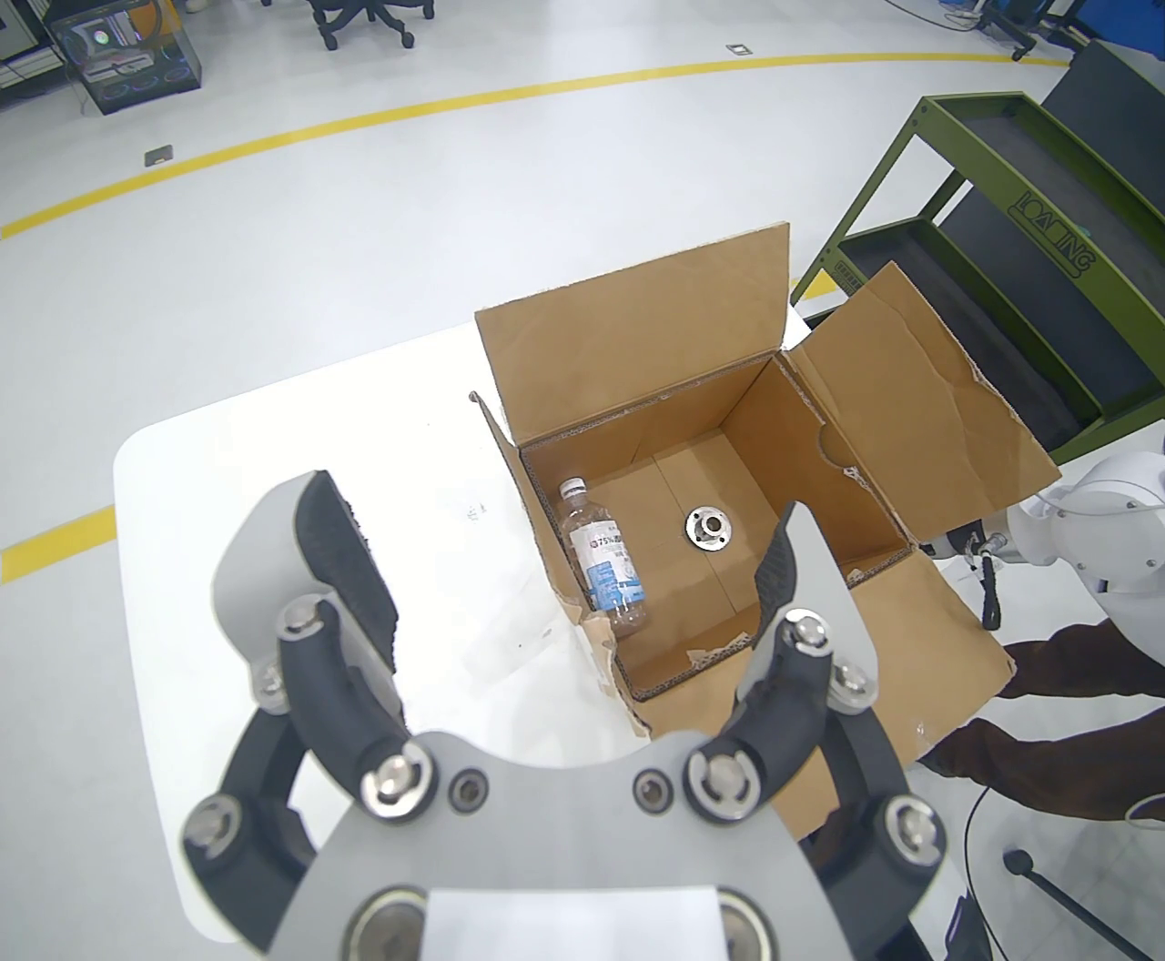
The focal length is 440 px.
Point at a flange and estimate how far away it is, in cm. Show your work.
Location: (707, 530)
Opposite edges: (684, 529), (732, 529)
Size in pixels = 732 - 684 = 48 px
Real size ~ 5.9 cm
Distance from the camera = focal length * real size / size in pixels = 440 * 5.9 / 48 = 54.1 cm
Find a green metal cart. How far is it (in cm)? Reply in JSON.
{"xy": [992, 167], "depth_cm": 64.8}
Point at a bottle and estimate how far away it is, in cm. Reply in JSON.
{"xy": [604, 566], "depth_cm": 45.0}
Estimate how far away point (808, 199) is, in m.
1.782
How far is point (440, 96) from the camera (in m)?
1.836
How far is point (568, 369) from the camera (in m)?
0.375
